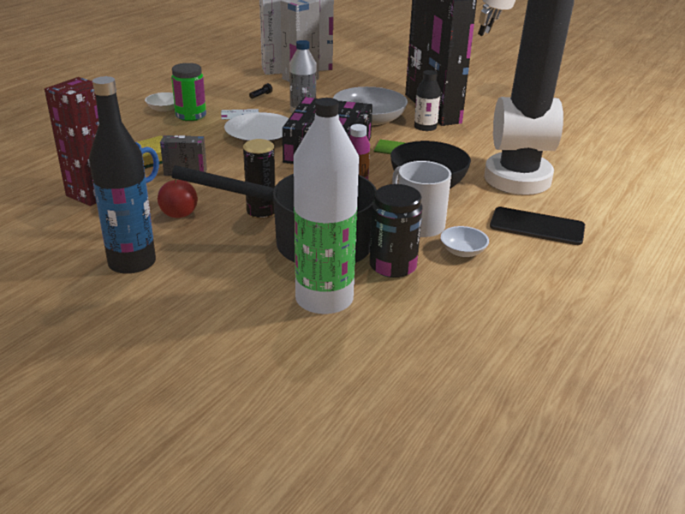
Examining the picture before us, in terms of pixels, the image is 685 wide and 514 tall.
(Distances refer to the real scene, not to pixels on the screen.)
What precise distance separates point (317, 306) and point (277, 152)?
56.0 cm

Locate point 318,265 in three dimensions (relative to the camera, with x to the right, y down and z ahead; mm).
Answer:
(-34, 11, 1048)

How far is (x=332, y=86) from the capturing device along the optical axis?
1.886 m

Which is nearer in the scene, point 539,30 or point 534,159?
point 539,30

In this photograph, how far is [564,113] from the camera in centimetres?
177.3

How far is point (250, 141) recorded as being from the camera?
1.275 m

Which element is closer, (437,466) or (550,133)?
(437,466)

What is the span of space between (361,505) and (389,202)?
464mm

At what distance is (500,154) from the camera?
1489 millimetres

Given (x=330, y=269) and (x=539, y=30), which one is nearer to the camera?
(x=330, y=269)

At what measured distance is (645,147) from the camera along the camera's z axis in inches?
63.69

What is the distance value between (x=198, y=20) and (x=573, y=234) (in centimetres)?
154.6

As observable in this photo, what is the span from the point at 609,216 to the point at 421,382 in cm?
59.3

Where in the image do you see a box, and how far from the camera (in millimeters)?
(299, 27), 1813 millimeters

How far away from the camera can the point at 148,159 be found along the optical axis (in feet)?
4.827

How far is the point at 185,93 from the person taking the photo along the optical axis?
1.638 metres

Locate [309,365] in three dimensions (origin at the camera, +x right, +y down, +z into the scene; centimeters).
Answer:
(-4.4, 14.6, 99.9)

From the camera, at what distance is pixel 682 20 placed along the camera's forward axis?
8.181 ft

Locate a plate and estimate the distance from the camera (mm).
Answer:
[256, 126], 1655 mm
